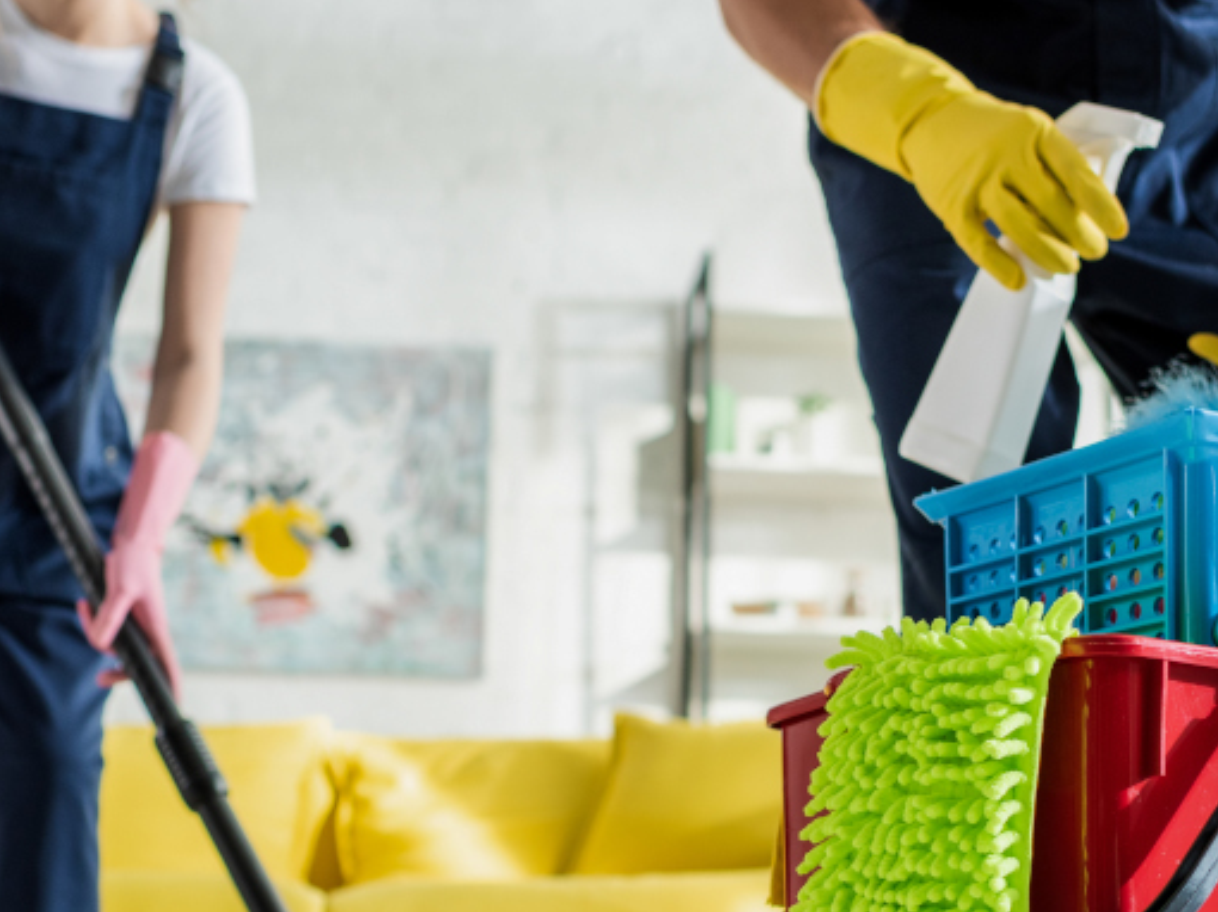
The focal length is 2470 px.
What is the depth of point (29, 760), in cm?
257.5
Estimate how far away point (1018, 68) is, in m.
2.008
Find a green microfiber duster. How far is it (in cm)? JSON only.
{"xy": [925, 827], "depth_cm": 128.8}
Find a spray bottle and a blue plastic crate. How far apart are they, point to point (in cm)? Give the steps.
Spray bottle: pixel (1009, 333), depth ≈ 171.0 cm
Blue plastic crate: pixel (1204, 540), depth ≈ 137.0 cm
Difference in the image plane ≈ 16.9 cm
Depth difference = 171.0 - 137.0 = 34.0 cm
Straight-line distance = √(difference in the image plane² + depth difference²) = √(16.9² + 34.0²) = 38.0 cm
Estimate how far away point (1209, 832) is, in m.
1.264
